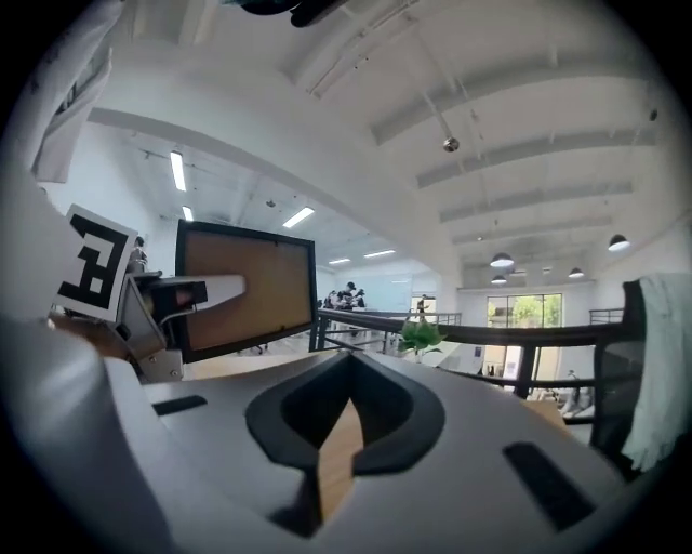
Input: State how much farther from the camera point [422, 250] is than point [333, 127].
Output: about 1.55 m
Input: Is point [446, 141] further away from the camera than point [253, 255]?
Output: yes
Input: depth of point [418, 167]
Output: about 2.72 m
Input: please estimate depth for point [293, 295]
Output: about 0.23 m
